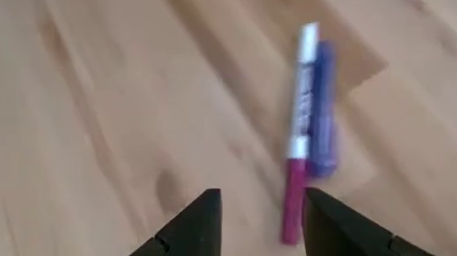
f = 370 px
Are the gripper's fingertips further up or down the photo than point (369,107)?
In the photo, the gripper's fingertips appear further down.
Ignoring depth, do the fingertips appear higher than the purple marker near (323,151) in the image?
No.
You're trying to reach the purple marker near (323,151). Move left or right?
Right, that's it.
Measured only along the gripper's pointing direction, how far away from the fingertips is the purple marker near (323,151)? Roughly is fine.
About 10 centimetres, forward only.
